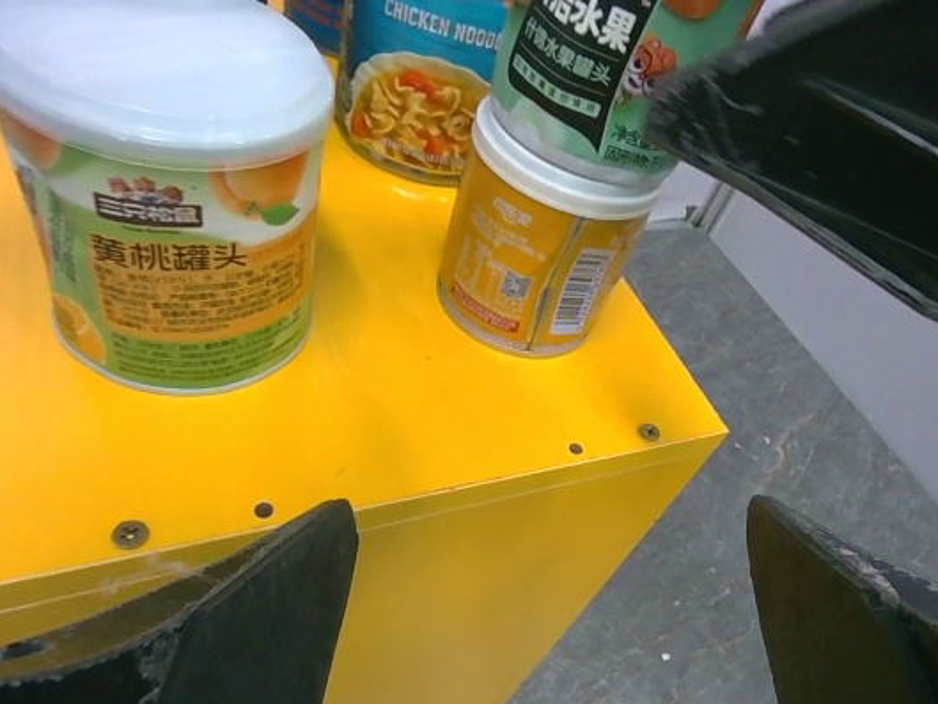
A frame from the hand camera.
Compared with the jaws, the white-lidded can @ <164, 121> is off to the left.
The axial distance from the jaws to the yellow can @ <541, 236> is 108 millimetres.
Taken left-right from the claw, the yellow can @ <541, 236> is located 2 millimetres left.
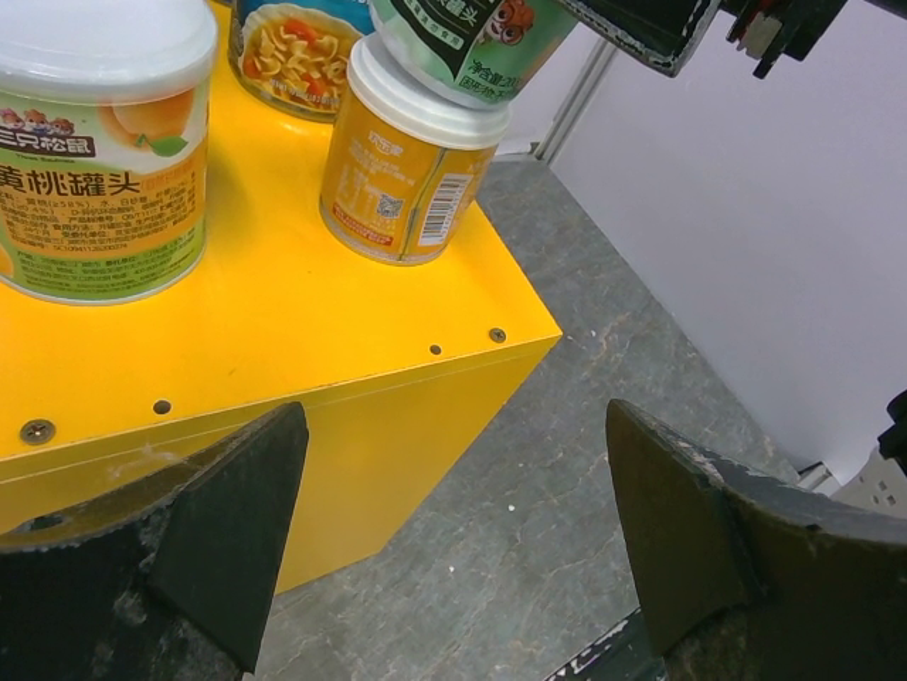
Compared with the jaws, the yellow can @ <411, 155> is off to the left.
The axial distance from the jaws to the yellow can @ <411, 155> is 102 millimetres.
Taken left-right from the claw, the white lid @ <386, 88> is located 23 millimetres left.
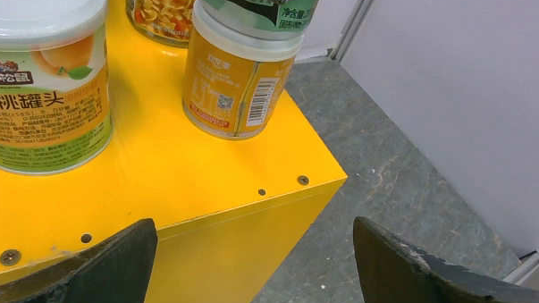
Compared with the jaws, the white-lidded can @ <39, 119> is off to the left.
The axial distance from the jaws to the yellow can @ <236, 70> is 93 millimetres.
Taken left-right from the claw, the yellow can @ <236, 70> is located 9 millimetres left.
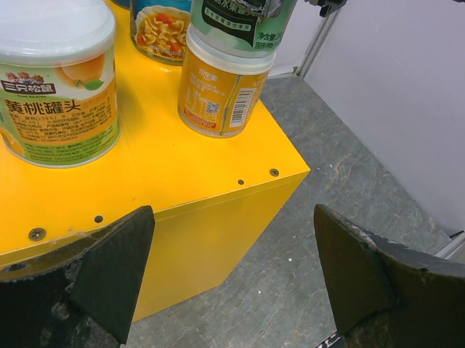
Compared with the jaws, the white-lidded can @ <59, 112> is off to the left.
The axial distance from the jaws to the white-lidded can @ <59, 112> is 43 millimetres.
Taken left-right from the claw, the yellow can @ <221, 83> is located 7 millimetres left.
